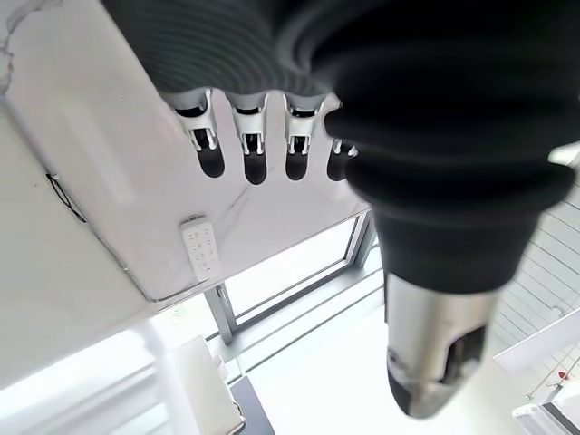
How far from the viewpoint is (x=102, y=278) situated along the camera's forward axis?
62.2 cm

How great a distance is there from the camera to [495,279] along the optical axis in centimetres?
6.1

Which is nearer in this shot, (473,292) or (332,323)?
(473,292)

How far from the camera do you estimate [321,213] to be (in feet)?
3.154

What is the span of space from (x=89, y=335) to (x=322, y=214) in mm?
731

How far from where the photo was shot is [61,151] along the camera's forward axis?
0.436 m

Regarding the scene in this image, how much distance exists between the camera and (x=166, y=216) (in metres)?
0.620

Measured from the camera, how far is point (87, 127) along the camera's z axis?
0.436 m

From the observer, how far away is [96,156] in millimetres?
469

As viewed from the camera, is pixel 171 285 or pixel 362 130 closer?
pixel 362 130

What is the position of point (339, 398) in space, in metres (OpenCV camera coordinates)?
(0.319, 1.180, 2.027)

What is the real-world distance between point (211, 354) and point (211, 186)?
0.550 m

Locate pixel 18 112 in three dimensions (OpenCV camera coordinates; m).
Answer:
(-0.369, -0.160, 0.380)

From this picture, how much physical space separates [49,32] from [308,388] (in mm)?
2245

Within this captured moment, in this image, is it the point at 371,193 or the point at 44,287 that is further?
the point at 44,287

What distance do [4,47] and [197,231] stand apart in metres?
0.418

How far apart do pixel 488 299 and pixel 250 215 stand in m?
0.728

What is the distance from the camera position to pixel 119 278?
0.648 m

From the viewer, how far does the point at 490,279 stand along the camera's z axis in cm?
6.1

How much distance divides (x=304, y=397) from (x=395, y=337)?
2.268m

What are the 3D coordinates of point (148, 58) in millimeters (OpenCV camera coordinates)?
(-35, -42, 69)

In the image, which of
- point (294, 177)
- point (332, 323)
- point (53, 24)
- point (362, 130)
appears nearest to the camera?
point (362, 130)

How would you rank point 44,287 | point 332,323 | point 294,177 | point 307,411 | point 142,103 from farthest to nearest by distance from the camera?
1. point 332,323
2. point 307,411
3. point 44,287
4. point 142,103
5. point 294,177
